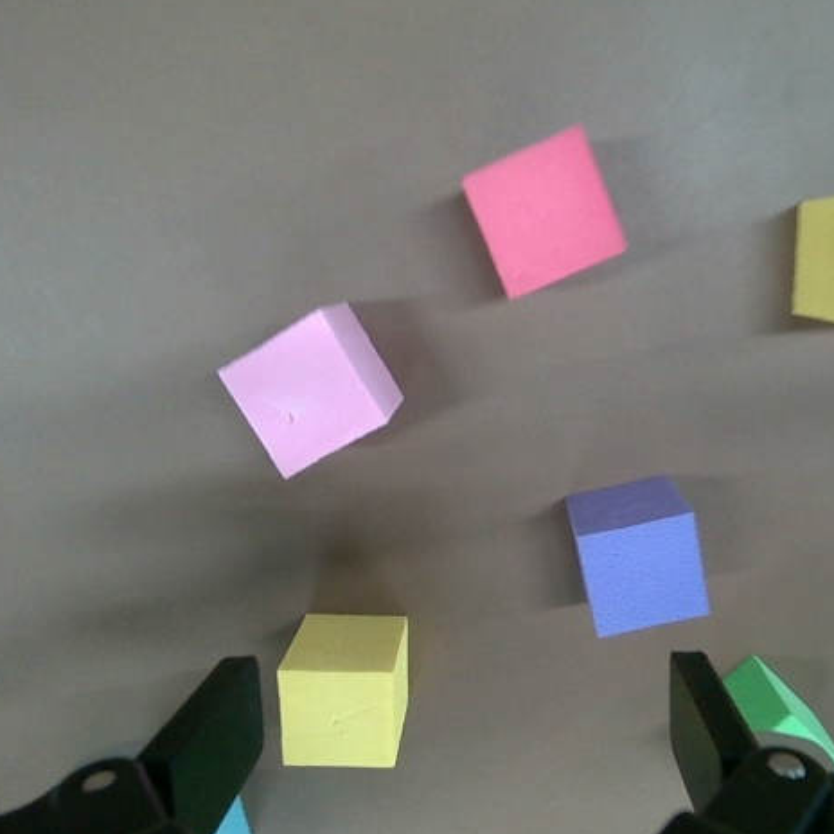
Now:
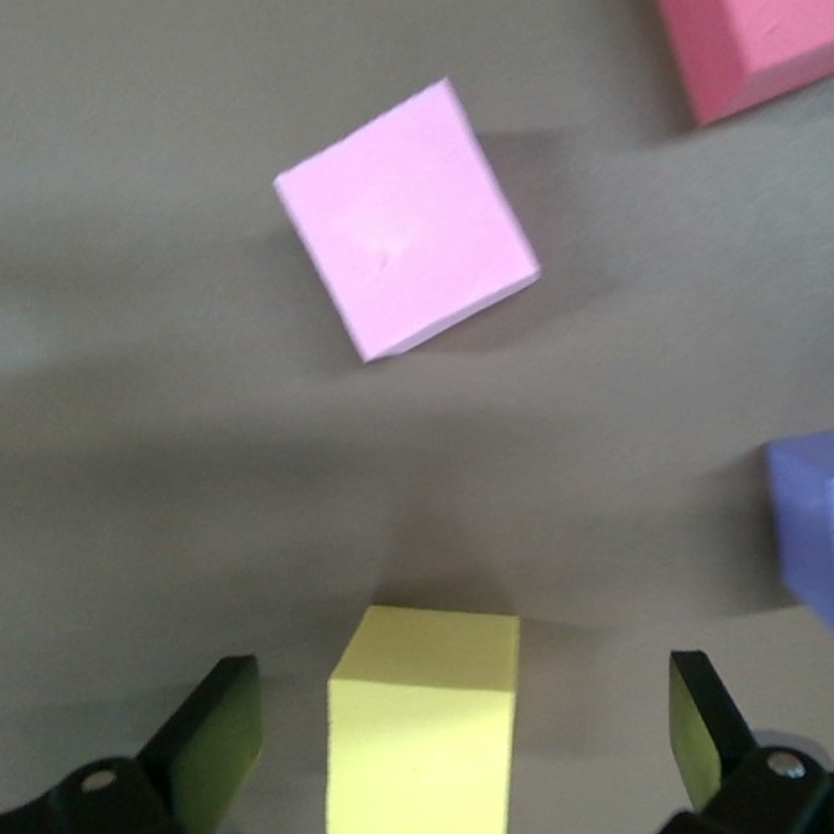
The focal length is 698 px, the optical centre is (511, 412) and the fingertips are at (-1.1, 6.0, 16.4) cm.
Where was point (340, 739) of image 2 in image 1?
[287, 707]
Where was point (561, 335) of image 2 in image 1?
[424, 432]
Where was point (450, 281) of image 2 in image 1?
[334, 430]
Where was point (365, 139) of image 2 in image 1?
[274, 346]
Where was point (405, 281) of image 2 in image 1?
[305, 431]
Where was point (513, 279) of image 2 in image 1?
[373, 427]
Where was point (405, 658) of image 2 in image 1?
[327, 652]
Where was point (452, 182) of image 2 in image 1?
[332, 371]
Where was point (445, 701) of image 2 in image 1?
[352, 680]
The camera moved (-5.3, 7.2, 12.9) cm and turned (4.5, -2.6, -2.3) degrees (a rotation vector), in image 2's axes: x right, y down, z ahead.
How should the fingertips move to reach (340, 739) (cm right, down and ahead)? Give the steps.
Same point in image 1: (287, 707)
Lens distortion: small, but the point shifts too little to triangulate reliably
Depth by eye ≈ 23.1 cm
Right of the camera = (x − centre x) × depth ÷ focal length = (340 − 511) × 23.1 ÷ 698 = -5.7 cm
Down from the camera = (y − centre y) × depth ÷ focal length = (739 − 412) × 23.1 ÷ 698 = 10.8 cm
From the fingertips = (right, down, depth) − fingertips = (-5.7, 10.8, 23.1) − (-1.1, 6.0, 16.4) = (-4.6, 4.8, 6.7) cm
Is that point where the fingertips would close? no
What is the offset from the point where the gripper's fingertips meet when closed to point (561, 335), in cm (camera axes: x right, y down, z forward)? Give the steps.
Same point in image 1: (424, 432)
Lens distortion: small
With the camera's turn undone = (424, 432) rotated by (-4.5, 2.6, 2.3) degrees = (454, 484)
Shift in y = 484 − 335 = 149 px
Pixels from centre = 484 − 412 = 72 px
Depth = (focal length × move down − pixels from centre × move ahead) ÷ shift = (698 × 7.2 − 72 × 12.9) ÷ 149 = (5025.6 − 928.8) ÷ 149 = 4096.8 ÷ 149 = 27.5 cm
Right of the camera = (x − centre x) × depth ÷ focal length = (561 − 511) × 27.5 ÷ 698 = 2.0 cm
Down from the camera = (y − centre y) × depth ÷ focal length = (335 − 412) × 27.5 ÷ 698 = -3.0 cm
From the fingertips = (right, down, depth) − fingertips = (2.0, -3.0, 27.5) − (-1.1, 6.0, 16.4) = (3.1, -9.0, 11.1) cm
Is that point where the fingertips would close? no
